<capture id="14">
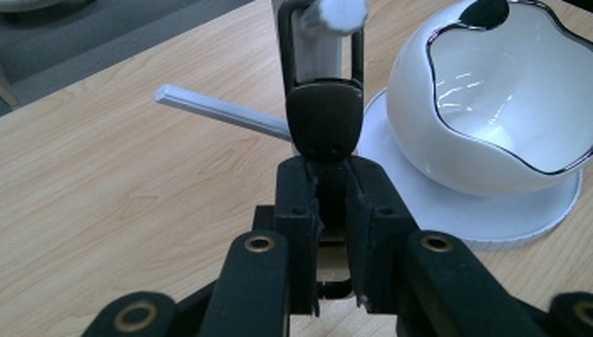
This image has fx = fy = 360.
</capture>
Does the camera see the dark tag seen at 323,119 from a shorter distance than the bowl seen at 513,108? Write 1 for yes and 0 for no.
1
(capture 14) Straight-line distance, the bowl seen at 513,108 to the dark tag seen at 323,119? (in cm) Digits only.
24.3
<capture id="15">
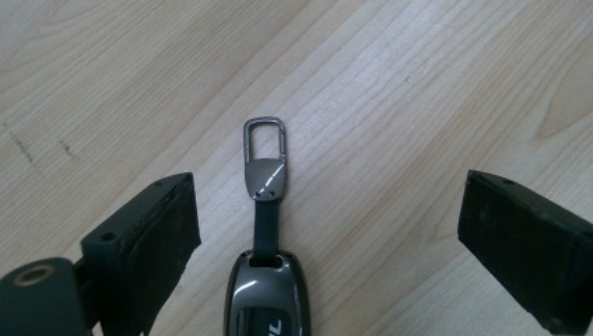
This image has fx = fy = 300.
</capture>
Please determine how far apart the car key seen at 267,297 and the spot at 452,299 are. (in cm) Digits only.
9.0
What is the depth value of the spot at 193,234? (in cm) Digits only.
9.4
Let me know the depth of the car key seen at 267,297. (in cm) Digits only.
13.9
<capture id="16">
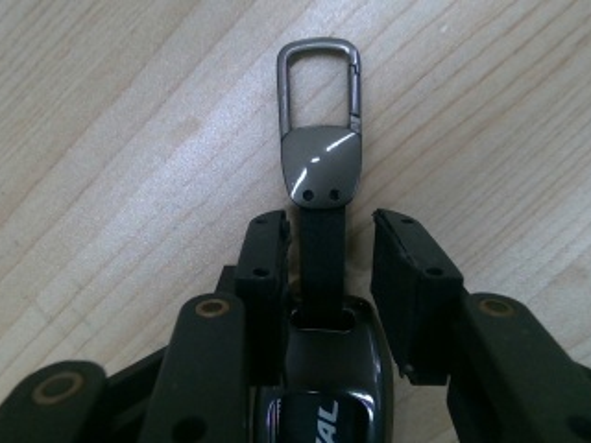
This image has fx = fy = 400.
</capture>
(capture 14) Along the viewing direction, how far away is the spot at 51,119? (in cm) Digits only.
35.1
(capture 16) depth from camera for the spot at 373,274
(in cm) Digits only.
9.4
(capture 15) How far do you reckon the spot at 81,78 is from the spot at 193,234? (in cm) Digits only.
14.1
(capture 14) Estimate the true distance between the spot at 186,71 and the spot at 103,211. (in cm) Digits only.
17.1
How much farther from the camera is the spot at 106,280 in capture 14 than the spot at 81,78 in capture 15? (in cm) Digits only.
8.2
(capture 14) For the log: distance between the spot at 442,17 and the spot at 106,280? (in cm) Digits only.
28.5
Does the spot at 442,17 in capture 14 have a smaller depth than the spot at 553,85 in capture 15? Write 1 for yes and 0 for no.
0
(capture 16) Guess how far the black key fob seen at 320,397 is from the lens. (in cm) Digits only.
9.0
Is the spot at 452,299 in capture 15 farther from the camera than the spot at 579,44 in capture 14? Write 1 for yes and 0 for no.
0
